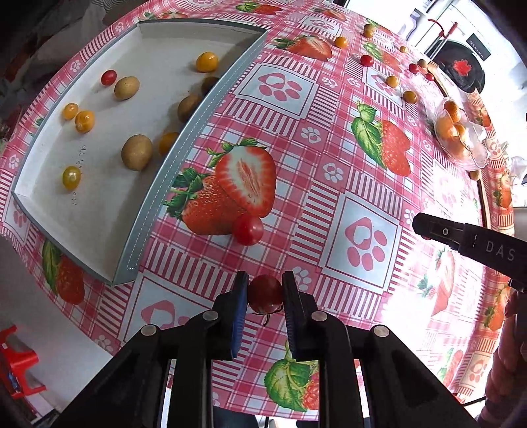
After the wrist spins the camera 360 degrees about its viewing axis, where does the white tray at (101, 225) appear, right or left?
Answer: Left.
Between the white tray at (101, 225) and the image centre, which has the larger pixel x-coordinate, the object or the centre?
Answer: The centre.
